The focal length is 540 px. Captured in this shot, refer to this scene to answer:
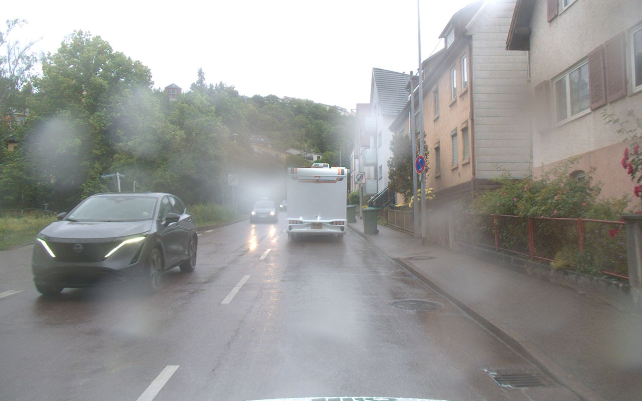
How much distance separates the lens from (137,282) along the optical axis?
8878 millimetres

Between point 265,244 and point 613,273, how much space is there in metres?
12.8

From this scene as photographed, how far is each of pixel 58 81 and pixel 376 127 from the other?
85.7 ft

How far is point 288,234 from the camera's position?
19.4 metres

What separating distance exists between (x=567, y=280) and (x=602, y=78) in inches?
217

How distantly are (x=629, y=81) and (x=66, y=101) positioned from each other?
36.7 meters

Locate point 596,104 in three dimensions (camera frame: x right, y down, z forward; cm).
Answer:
(602, -197, 1200)

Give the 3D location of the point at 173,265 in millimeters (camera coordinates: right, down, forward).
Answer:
(-2763, 1185, 9780)

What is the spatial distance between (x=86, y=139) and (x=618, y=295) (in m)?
37.0

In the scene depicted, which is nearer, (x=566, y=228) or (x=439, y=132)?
(x=566, y=228)

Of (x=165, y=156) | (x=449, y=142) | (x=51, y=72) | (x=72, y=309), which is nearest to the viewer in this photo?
(x=72, y=309)

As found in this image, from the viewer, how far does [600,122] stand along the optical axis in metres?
11.9

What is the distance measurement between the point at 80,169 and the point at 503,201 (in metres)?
37.3

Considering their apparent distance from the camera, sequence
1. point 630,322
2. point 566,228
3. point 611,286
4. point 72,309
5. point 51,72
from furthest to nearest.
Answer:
1. point 51,72
2. point 566,228
3. point 72,309
4. point 611,286
5. point 630,322

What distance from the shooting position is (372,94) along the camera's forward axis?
52.1m

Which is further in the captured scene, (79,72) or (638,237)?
(79,72)

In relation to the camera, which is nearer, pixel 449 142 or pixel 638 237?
pixel 638 237

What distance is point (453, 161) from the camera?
78.9 feet

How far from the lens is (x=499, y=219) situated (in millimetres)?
11600

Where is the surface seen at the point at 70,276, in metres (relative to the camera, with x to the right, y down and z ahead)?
(-3.95, 1.17, 8.33)

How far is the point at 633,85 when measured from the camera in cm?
1078

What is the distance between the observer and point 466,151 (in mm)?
22316

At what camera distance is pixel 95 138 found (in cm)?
4143
